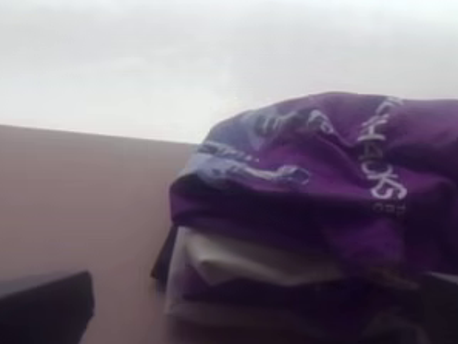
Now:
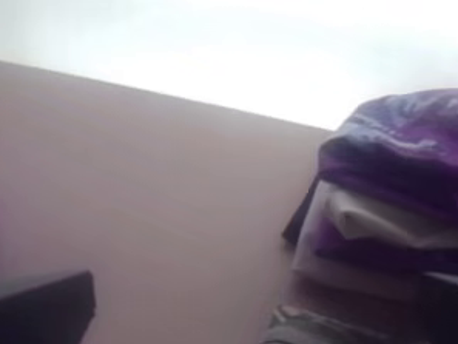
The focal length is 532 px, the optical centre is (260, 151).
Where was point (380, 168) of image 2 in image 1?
[237, 206]
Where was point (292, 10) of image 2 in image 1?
[141, 17]
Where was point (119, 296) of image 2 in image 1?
out of view
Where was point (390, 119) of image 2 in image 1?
[247, 141]
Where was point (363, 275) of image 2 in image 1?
[239, 312]
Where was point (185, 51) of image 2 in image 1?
[40, 72]
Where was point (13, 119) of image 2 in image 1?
out of view
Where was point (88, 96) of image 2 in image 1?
out of view
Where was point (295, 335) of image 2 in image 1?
out of view
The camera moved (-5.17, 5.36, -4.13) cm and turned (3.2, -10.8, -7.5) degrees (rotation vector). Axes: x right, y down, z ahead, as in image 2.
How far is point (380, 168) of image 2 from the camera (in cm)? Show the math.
In image 1: (237, 206)
Lens distortion: small
Corrected for the turn = (237, 206) rotated by (-3.2, 10.8, 7.5) degrees = (329, 240)
Parallax in y = 240 − 168 = 72 px
Pixels from centre = 240 − 151 = 89 px
Depth = (focal length × move down − pixels from centre × move ahead) / parallax = (532 × 5.36 − 89 × (-4.13)) / 72 = (2851.52 − (-367.57)) / 72 = 3219.09 / 72 = 44.7 cm
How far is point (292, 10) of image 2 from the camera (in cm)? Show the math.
In image 1: (141, 17)
Lens distortion: too large to triangulate
Estimated depth ≈ 75.1 cm
